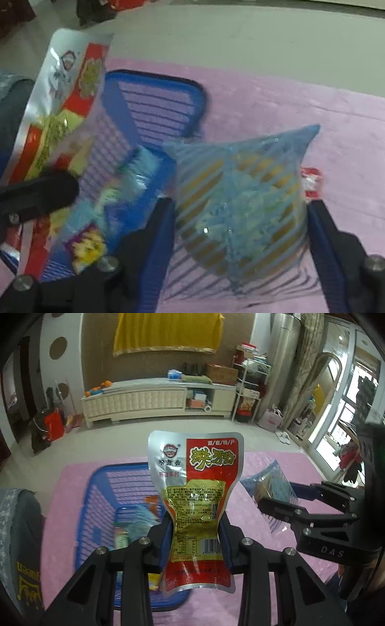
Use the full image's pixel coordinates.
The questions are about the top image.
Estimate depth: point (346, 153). 34.4 centimeters
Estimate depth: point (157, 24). 156.5 centimeters
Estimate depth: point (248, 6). 143.3 centimeters
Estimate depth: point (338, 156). 34.5 centimeters
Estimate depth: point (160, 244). 9.6 centimeters
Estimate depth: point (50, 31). 199.4 centimeters
